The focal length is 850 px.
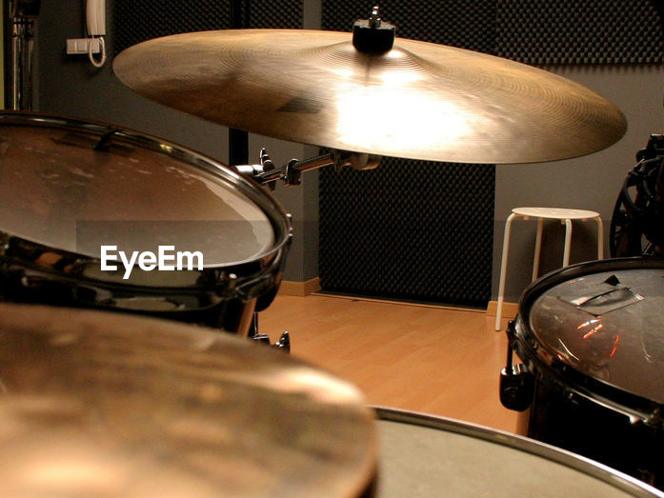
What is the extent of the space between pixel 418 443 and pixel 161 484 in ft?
2.15

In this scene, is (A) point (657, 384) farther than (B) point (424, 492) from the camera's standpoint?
Yes

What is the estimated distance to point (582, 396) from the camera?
37.6 inches

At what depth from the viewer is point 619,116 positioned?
1250mm

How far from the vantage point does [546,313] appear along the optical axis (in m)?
1.17

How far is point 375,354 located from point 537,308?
2.49m

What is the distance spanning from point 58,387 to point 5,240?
529mm

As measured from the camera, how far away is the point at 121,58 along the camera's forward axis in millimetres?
1262

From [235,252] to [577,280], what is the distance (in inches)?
23.2

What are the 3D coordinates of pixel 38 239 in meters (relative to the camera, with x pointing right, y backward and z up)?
(-0.30, -0.85, 0.01)

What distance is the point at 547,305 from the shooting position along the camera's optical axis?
121 cm

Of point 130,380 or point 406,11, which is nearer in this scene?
point 130,380

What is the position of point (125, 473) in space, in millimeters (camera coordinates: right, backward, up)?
(-59, -237, -64)

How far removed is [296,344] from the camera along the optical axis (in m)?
3.76

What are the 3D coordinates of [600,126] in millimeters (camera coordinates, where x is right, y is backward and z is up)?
(361, -1183, 166)

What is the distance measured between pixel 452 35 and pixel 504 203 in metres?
0.92

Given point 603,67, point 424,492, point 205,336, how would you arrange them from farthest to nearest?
point 603,67, point 424,492, point 205,336

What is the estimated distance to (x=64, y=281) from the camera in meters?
0.78

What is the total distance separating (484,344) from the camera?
3.90 m

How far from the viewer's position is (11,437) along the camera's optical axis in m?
0.25

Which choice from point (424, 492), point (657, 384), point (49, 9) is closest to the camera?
point (424, 492)

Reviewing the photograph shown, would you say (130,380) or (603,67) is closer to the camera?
(130,380)

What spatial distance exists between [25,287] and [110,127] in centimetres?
43
